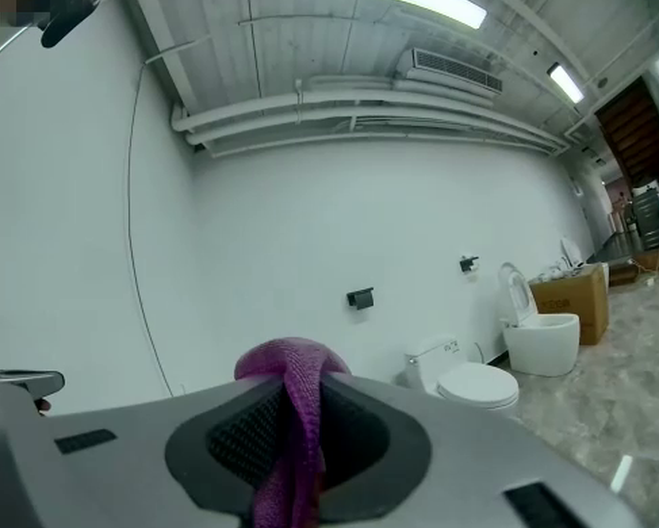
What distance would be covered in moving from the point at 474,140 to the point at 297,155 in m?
2.301

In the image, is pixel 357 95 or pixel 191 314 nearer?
pixel 191 314

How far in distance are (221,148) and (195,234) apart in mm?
854

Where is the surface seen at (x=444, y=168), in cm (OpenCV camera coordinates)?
(128.0, -103.5, 202.9)

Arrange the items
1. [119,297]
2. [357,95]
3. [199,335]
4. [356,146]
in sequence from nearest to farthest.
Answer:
[119,297]
[199,335]
[357,95]
[356,146]

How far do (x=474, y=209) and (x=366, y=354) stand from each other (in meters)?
1.878

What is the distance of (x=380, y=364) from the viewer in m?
1.489

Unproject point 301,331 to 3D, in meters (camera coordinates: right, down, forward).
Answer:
(-0.201, 0.491, 1.434)

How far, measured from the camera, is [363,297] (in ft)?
4.817

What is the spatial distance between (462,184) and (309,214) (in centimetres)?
175.0

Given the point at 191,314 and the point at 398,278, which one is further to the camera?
the point at 398,278

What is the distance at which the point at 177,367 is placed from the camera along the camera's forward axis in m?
0.781

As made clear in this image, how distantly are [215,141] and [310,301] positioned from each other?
1725mm

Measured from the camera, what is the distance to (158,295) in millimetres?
784

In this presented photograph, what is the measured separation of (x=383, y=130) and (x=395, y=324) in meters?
1.865

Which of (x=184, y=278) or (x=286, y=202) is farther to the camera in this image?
(x=286, y=202)

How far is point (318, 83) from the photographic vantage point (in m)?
1.428

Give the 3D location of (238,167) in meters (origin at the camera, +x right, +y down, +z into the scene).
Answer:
(-0.788, -0.875, 1.607)

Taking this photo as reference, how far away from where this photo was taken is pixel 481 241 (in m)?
1.920

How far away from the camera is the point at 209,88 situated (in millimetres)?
1195

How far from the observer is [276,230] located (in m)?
1.551

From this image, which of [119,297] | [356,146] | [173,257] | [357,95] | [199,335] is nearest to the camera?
[119,297]

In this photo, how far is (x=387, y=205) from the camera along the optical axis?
178.0 centimetres
